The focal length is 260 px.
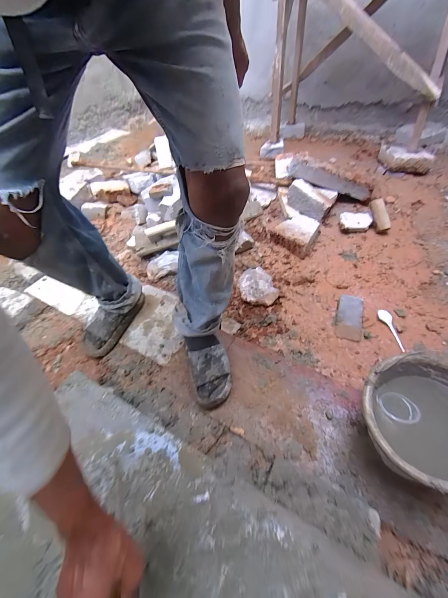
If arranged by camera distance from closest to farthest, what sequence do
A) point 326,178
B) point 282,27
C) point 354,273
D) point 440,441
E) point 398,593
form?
point 398,593 < point 440,441 < point 354,273 < point 326,178 < point 282,27

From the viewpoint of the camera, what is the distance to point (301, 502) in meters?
0.486

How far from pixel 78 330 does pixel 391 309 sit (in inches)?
43.07

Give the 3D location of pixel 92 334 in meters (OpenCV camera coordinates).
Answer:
(-0.431, 0.118, 0.851)

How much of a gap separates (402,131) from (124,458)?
2.289 metres

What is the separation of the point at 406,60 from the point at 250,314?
138.4 cm

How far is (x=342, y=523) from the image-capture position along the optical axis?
0.463 m

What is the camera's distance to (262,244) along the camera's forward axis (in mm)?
1154

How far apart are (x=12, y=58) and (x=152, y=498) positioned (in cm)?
75.7

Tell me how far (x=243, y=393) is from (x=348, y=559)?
0.363 meters

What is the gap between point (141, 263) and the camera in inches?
44.41

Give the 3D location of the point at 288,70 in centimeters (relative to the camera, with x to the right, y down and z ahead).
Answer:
(45.4, -160.1, 181.2)

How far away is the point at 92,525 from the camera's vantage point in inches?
12.18

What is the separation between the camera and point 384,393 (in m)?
0.563

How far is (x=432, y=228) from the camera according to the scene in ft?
3.640

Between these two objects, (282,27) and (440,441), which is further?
(282,27)

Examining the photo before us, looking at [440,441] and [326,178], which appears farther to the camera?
[326,178]

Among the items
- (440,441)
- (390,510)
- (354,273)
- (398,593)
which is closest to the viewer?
(398,593)

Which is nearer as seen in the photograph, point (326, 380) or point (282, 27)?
point (326, 380)

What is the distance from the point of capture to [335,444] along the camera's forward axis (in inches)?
23.95

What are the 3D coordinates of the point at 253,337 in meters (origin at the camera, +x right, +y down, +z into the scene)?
(0.096, 0.127, 0.847)

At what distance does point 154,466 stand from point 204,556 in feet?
0.549

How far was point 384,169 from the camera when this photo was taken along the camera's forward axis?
59.45 inches
